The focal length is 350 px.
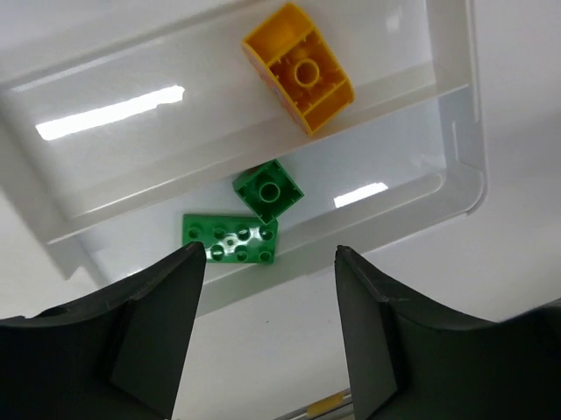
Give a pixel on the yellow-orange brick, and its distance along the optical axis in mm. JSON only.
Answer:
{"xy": [298, 66], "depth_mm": 172}

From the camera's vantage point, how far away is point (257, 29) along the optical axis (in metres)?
0.176

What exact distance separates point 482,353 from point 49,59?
22.9cm

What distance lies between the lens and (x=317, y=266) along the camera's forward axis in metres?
0.251

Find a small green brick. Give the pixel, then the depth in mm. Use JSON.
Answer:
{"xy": [268, 189], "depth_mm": 218}

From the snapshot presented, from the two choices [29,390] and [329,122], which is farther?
[329,122]

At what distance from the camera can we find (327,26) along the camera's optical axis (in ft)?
0.678

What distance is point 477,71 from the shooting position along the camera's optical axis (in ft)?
0.669

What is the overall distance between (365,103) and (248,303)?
17.0 cm

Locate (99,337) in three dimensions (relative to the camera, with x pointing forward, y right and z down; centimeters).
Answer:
(6.4, -3.4, 2.3)

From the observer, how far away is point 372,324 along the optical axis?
0.280ft

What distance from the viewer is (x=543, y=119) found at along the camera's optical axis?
26.5 cm

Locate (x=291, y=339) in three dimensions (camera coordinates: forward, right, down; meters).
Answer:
(0.293, 0.009, 0.107)

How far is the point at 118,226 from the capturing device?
0.736ft

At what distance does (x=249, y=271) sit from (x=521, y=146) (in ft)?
0.770

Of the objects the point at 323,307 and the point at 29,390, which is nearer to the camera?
the point at 29,390

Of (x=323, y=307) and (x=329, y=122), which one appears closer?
(x=329, y=122)

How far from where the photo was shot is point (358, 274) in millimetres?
105

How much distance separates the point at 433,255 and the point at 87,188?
10.54 inches

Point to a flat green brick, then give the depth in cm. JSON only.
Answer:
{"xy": [230, 240], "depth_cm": 23.3}
